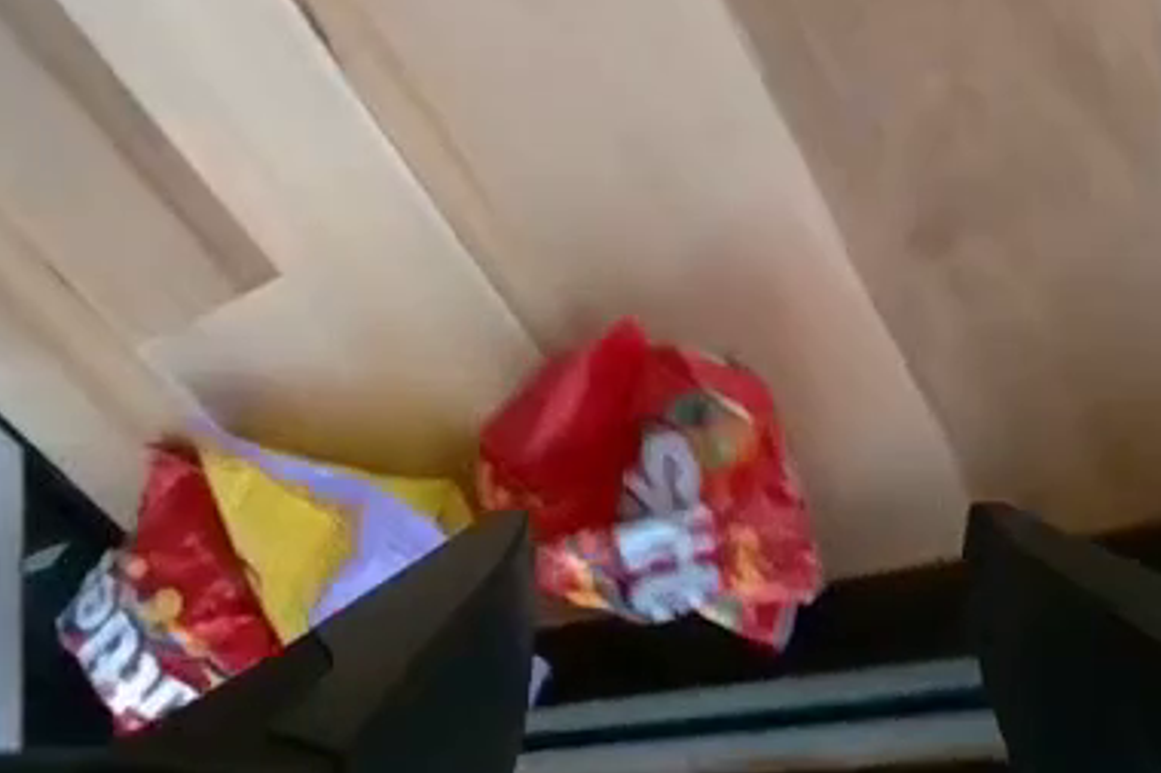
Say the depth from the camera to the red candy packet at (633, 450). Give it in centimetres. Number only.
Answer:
13.5
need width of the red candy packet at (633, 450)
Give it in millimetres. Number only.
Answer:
51
